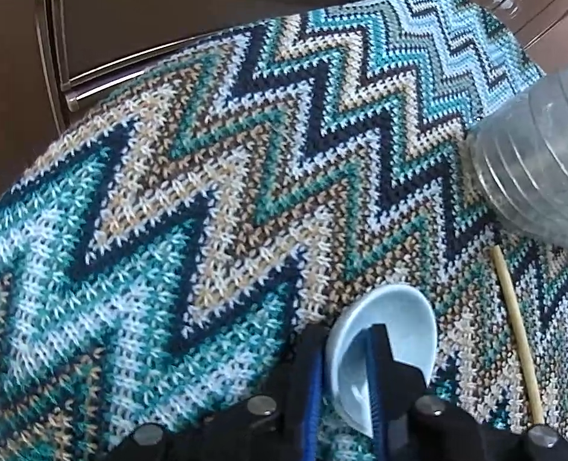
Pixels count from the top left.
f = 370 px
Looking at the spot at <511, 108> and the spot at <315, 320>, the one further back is the spot at <511, 108>.
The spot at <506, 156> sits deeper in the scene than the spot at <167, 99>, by 0.031 m.
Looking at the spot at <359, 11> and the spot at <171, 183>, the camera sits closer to the spot at <171, 183>.
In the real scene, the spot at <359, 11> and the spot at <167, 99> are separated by 0.151 m, point to point.
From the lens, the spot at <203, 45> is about 0.146 m away.
